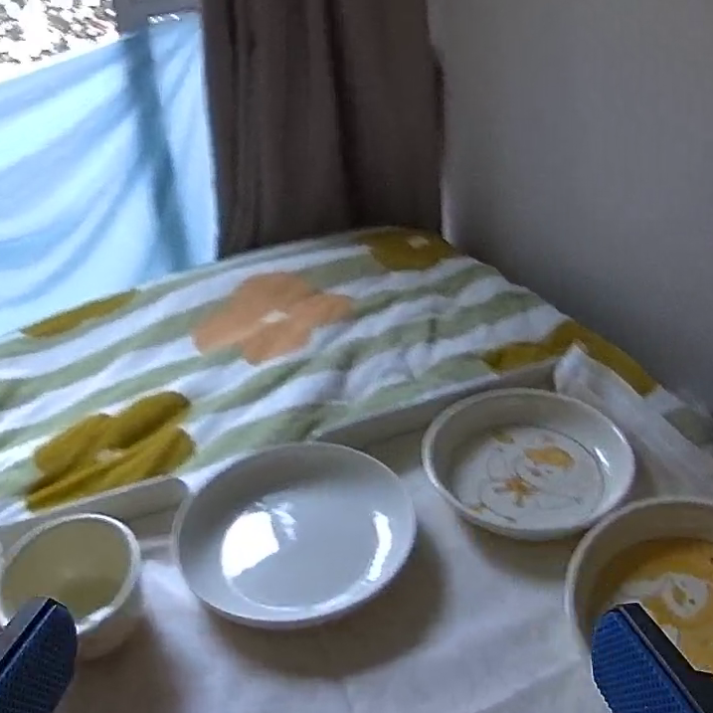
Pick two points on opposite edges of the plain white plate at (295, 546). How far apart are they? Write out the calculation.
Physical size ≈ 19.3 cm
Opposite edges: (173, 558), (414, 513)
Size in the image = √((414 - 173)² + (558 - 513)²) = 245 px
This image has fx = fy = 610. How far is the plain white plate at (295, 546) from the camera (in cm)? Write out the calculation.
Distance from the camera = focal length × physical size / size in the image = 610 × 19.3 / 245 = 48.1 cm
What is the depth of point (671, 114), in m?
0.786
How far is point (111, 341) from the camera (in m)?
1.198
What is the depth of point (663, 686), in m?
0.084
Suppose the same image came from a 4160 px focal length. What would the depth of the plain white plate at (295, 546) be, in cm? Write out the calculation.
Distance from the camera = focal length × physical size / size in the image = 4160 × 19.3 / 245 = 327.7 cm
